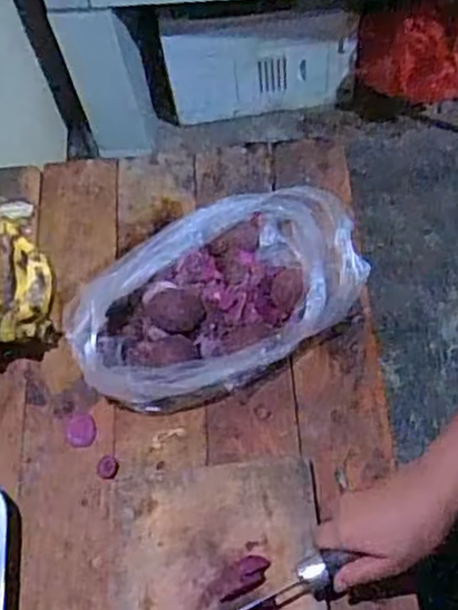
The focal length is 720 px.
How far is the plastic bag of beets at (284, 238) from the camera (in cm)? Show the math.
Edges: (81, 373), (352, 219)
Real span ~ 30.0 cm
Span in the image = sqrt((352 - 81)**2 + (373 - 219)**2) = 312 px
Depth = focal length * real span / span in the image = 720 * 30.0 / 312 = 69.2 cm
